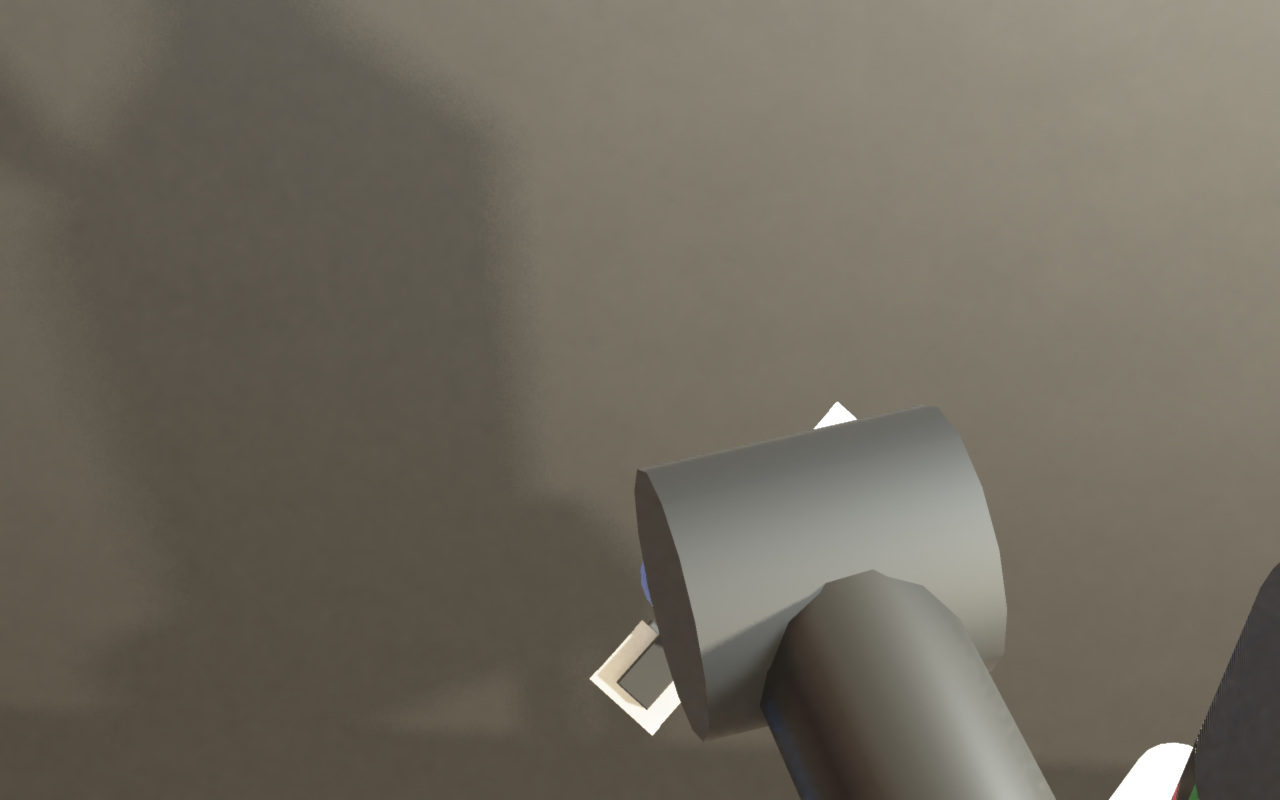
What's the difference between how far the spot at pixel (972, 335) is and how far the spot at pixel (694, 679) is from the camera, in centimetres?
73.0 centimeters
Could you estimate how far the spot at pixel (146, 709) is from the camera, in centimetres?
159.9 centimeters
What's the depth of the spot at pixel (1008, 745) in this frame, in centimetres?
41.4 centimeters
